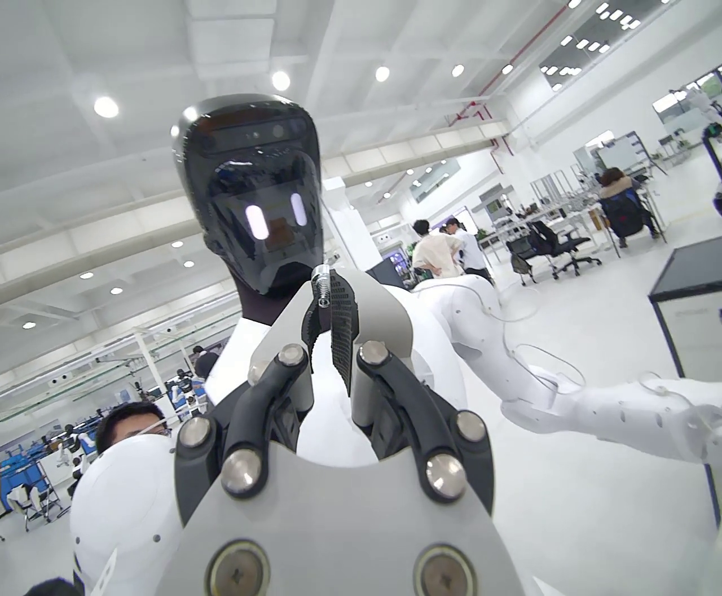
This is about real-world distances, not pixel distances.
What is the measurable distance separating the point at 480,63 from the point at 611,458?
21.124 feet

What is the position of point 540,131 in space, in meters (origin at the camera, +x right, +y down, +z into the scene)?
(3.786, -3.031, 4.889)

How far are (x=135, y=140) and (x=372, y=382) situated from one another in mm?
4824

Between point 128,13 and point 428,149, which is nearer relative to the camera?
point 128,13

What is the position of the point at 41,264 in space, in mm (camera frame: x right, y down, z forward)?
(-4210, -333, 3567)

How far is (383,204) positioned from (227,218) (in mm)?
6649

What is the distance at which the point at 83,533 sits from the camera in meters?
0.21

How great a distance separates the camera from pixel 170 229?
416.5 centimetres

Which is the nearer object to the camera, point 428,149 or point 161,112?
point 161,112

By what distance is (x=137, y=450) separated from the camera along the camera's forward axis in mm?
268

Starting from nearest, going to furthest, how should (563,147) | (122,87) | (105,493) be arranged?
(105,493), (122,87), (563,147)

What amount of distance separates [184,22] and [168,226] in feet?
8.48

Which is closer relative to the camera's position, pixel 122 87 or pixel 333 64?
pixel 122 87

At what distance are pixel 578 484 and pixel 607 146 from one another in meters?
4.70

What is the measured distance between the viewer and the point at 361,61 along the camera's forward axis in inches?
153.57

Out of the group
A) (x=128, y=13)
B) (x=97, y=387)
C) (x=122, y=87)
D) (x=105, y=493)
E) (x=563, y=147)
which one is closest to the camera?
(x=105, y=493)

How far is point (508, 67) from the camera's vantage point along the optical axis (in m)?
5.05

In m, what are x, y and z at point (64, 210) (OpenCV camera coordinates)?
(-4.057, -1.133, 3.742)

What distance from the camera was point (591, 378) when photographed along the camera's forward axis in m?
1.67

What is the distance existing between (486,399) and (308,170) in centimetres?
214.3

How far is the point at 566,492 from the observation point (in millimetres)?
1012

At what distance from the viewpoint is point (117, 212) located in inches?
157.43

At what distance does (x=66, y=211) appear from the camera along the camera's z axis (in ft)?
12.37
